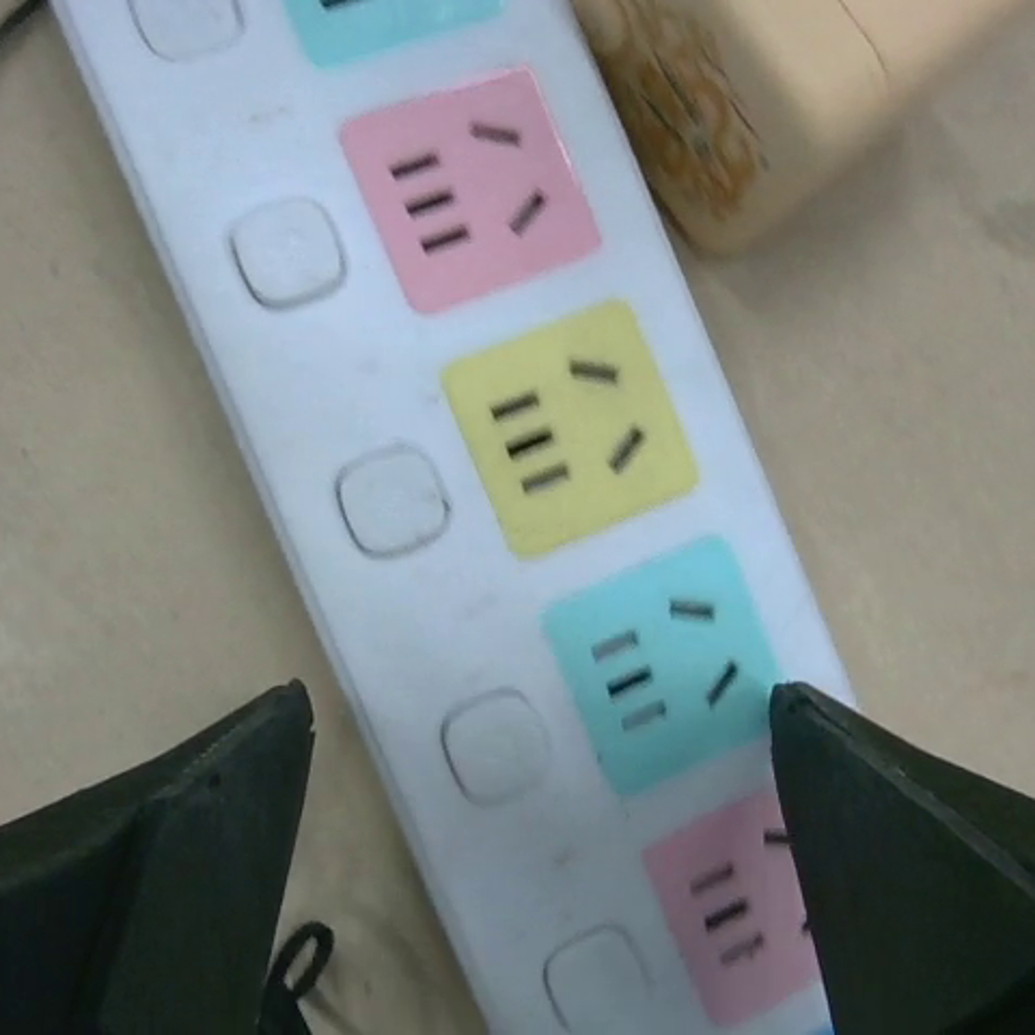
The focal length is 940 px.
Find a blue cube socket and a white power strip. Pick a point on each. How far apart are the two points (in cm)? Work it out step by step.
Blue cube socket: at (660, 645), depth ~ 15.1 cm
White power strip: at (380, 171), depth ~ 14.7 cm
Difference across the image ~ 8.7 cm
Depth difference = 15.1 - 14.7 = 0.4 cm
Total distance = sqrt(difference across the image**2 + depth difference**2) = sqrt(8.7**2 + 0.4**2) = 8.7 cm
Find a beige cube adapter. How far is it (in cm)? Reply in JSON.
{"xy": [762, 85], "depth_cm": 13.4}
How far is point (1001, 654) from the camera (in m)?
0.195
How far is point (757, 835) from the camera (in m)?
0.153
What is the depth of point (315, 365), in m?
0.145
